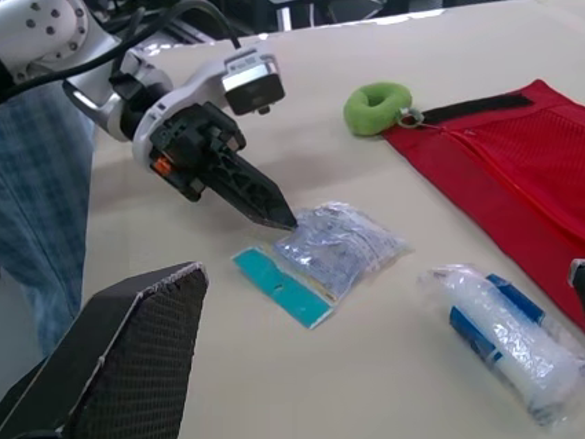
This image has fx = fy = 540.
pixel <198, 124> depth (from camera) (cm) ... 36.1
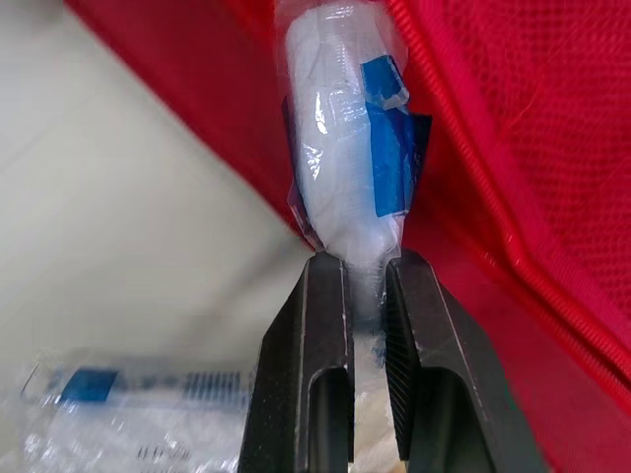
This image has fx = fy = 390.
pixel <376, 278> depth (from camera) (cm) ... 8.1
